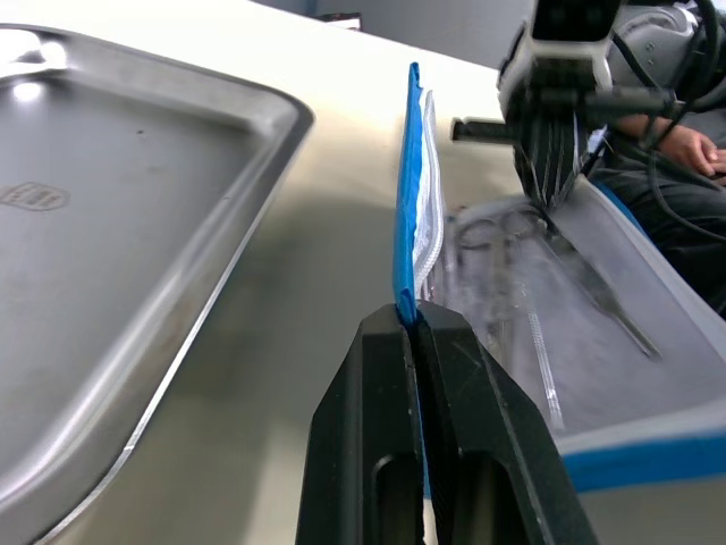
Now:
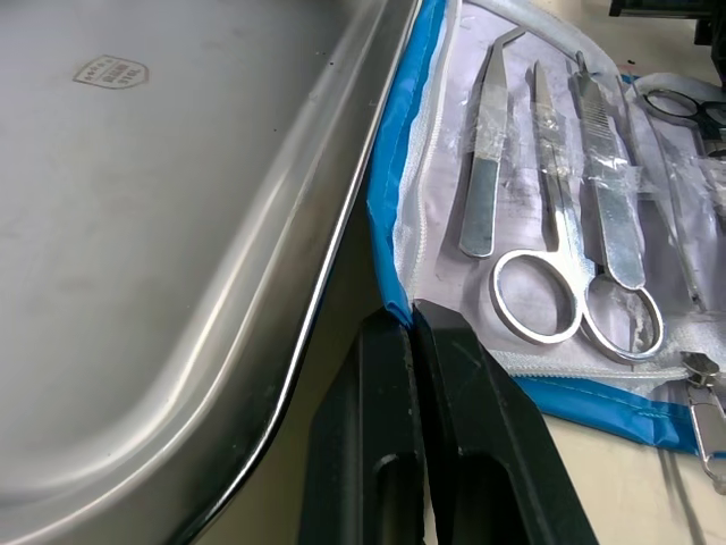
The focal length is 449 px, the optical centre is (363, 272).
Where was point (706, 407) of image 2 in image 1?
hidden
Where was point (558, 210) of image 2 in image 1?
hidden
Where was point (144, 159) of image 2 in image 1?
[53, 269]
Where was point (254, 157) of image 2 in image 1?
[148, 270]
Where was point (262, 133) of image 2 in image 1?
[158, 251]
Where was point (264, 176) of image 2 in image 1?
[154, 286]
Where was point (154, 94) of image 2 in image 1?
[71, 216]
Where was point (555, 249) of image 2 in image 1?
hidden
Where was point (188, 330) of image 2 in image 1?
[68, 407]
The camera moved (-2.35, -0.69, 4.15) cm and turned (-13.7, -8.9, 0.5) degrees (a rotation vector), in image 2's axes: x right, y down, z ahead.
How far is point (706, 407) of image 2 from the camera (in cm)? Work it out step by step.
Same point in image 1: hidden, so can't triangulate
Depth ≈ 10.9 cm
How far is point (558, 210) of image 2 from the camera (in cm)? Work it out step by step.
Same point in image 1: hidden, so can't triangulate
Depth ≈ 13.4 cm
